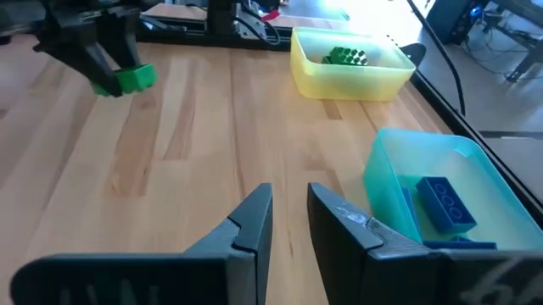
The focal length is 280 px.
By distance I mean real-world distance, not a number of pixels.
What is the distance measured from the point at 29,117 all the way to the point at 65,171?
0.109 metres

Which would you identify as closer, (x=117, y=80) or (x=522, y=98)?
(x=117, y=80)

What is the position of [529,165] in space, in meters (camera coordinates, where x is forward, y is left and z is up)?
(1.803, -1.708, -0.098)

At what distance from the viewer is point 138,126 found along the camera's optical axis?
1.149 ft

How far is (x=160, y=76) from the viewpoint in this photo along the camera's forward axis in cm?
43.0

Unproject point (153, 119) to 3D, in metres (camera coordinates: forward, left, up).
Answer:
(0.364, 0.153, 0.042)

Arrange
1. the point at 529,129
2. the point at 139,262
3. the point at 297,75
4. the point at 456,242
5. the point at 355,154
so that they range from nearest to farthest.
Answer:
the point at 139,262, the point at 456,242, the point at 355,154, the point at 297,75, the point at 529,129

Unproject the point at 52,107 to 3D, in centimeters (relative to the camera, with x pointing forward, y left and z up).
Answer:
(35.1, 27.9, 5.6)

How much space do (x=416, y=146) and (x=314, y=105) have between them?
166 mm

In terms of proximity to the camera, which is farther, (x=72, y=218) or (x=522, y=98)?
(x=522, y=98)

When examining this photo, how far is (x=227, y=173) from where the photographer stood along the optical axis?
1.051 feet

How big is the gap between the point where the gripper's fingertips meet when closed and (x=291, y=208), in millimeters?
196

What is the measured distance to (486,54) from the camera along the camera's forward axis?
2.930m

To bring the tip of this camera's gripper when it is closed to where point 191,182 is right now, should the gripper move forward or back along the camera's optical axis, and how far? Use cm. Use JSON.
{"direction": "forward", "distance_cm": 19.5}

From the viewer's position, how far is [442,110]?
46.5 centimetres

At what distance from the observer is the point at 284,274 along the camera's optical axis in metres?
0.250

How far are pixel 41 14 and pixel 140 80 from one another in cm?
9.7

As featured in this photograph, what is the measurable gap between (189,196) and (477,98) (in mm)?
2781

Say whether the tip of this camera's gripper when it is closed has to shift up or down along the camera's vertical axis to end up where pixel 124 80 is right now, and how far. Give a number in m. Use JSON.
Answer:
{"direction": "up", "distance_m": 0.093}

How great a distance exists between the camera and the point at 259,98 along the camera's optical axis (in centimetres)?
42.7

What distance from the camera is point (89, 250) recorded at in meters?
0.239

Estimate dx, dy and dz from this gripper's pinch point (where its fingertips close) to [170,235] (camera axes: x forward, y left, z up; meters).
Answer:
(0.150, 0.104, -0.062)

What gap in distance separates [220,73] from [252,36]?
118 millimetres

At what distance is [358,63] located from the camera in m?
0.486

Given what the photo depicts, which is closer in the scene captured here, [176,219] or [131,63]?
[176,219]

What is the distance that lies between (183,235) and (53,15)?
8.56 inches

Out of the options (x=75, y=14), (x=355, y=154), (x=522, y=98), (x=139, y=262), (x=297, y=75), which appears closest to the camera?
(x=139, y=262)
